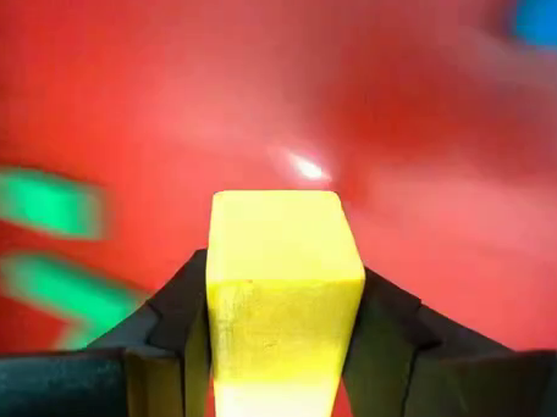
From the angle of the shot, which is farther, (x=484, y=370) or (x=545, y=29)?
(x=545, y=29)

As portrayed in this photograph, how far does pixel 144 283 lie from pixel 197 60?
13.8 cm

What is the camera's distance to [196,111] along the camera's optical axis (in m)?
0.186

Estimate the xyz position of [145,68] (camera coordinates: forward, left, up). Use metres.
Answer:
(0.184, 0.064, 0.067)

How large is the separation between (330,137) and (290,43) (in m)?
0.042

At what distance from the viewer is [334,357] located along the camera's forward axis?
8.8cm

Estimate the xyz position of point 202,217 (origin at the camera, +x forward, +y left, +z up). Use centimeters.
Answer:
(20.8, 4.1, -0.5)

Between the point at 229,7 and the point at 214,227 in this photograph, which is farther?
the point at 229,7

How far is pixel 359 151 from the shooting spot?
17.1 cm

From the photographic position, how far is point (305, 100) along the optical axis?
17.0 centimetres

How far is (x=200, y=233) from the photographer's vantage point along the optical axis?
0.213m

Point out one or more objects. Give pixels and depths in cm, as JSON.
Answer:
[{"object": "yellow block", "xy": [280, 273], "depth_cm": 7.6}]

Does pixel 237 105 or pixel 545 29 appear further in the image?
pixel 237 105

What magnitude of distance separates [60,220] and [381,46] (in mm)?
193

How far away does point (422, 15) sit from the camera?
14.6 centimetres

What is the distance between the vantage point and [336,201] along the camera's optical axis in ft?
0.318

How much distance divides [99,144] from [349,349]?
7.05 inches

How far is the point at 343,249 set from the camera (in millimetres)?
83
